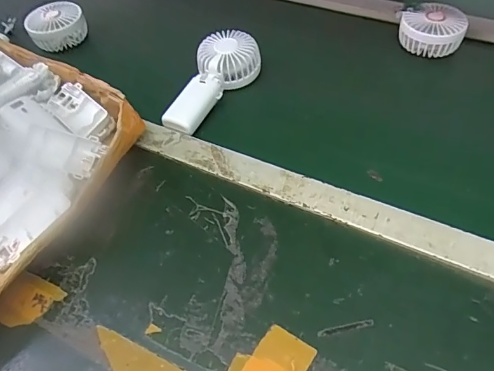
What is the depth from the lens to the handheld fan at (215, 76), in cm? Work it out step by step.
Opposite edges: (161, 120), (254, 38)
Actual size parallel to the image plane ≈ 16.5 cm
Size in the image = √((254 − 161)² + (120 − 38)²) = 124 px
Focal length ≈ 420 px
Distance from the camera = focal length × actual size / size in the image = 420 × 16.5 / 124 = 55.9 cm
